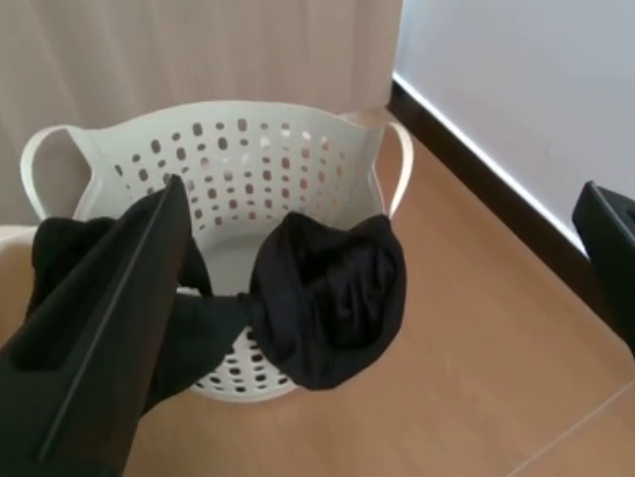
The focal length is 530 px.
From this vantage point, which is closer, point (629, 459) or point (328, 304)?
point (328, 304)

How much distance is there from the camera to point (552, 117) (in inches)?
35.21

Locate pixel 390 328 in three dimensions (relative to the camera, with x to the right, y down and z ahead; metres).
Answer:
(0.088, 0.106, 0.620)

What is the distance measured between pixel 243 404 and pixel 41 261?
400 mm

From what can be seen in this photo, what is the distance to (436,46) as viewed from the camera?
3.555 feet

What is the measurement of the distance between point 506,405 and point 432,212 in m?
0.42

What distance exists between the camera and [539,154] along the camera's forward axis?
95.3 cm

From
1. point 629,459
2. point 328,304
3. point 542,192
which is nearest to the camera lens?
point 328,304

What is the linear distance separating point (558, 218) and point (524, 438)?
1.333ft

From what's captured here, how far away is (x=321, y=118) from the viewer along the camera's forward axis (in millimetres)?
796

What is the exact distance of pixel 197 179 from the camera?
2.915 ft

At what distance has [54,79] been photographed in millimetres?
876

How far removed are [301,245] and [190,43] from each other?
0.53m

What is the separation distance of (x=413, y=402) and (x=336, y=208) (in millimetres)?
338

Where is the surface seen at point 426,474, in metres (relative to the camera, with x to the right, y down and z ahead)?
(0.164, 0.351, 0.783)

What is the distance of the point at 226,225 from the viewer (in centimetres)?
99.6

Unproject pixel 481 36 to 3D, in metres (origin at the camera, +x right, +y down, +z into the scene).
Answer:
(0.310, -0.375, 0.963)

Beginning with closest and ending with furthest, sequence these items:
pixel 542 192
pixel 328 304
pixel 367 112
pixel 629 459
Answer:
pixel 328 304, pixel 629 459, pixel 542 192, pixel 367 112

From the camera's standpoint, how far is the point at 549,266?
1027 mm

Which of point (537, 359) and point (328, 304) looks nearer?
point (328, 304)

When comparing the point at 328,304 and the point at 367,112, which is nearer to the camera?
the point at 328,304

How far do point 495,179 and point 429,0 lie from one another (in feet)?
1.26

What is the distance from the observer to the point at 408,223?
3.573 ft
